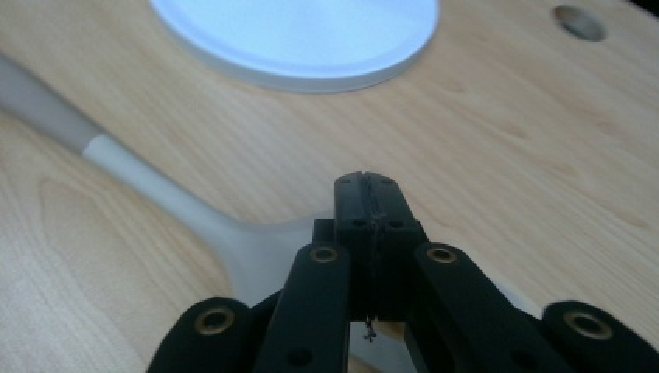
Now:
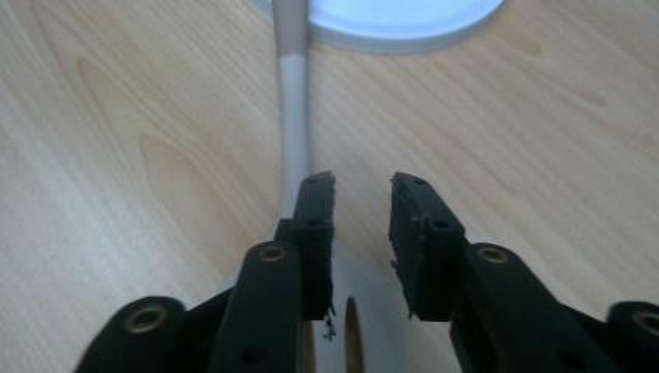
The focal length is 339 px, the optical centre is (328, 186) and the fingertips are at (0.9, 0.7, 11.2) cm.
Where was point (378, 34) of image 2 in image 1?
[303, 75]
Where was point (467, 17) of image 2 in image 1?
[391, 59]
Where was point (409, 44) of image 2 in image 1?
[336, 83]
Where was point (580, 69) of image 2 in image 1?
[502, 105]
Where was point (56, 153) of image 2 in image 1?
out of view
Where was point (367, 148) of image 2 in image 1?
[292, 185]
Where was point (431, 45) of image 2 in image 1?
[358, 85]
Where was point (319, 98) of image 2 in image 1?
[243, 137]
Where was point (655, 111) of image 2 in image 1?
[571, 142]
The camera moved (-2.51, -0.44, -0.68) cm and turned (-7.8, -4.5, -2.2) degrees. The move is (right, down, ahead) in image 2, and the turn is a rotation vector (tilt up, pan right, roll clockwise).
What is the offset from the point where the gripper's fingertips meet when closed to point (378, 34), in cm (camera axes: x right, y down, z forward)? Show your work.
Same point in image 1: (303, 75)
Lens distortion: small
With the camera's turn undone = (303, 75) rotated by (7.8, 4.5, 2.2) degrees = (334, 21)
Parallax in x = 334 − 378 = -44 px
Pixels from centre = 334 − 328 = 6 px
Depth = (focal length × move right − pixels from centre × move ahead) ÷ parallax = (339 × (-2.51) − 6 × (-0.68)) ÷ (-44) = (-850.89 − (-4.08)) ÷ (-44) = -846.81 ÷ (-44) = 19.2 cm
Right of the camera = (x − centre x) × depth ÷ focal length = (378 − 328) × 19.2 ÷ 339 = 2.8 cm
Down from the camera = (y − centre y) × depth ÷ focal length = (34 − 186) × 19.2 ÷ 339 = -8.6 cm
Offset = (right, down, depth) − fingertips = (2.8, -8.6, 19.2) − (0.9, 0.7, 11.2) = (1.9, -9.3, 8.0) cm
Would closing now pinch that exact spot? no
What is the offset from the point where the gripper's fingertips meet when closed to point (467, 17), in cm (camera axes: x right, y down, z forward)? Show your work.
Same point in image 1: (391, 59)
Lens distortion: small
With the camera's turn undone = (391, 59) rotated by (7.8, 4.5, 2.2) degrees = (430, 3)
Parallax in x = 430 − 467 = -37 px
Pixels from centre = 430 − 328 = 102 px
Depth = (focal length × move right − pixels from centre × move ahead) ÷ parallax = (339 × (-2.51) − 102 × (-0.68)) ÷ (-37) = (-850.89 − (-69.36)) ÷ (-37) = -781.53 ÷ (-37) = 21.1 cm
Right of the camera = (x − centre x) × depth ÷ focal length = (467 − 328) × 21.1 ÷ 339 = 8.7 cm
Down from the camera = (y − centre y) × depth ÷ focal length = (17 − 186) × 21.1 ÷ 339 = -10.5 cm
Offset = (right, down, depth) − fingertips = (8.7, -10.5, 21.1) − (0.9, 0.7, 11.2) = (7.8, -11.2, 9.9) cm
Would closing now pinch that exact spot? no
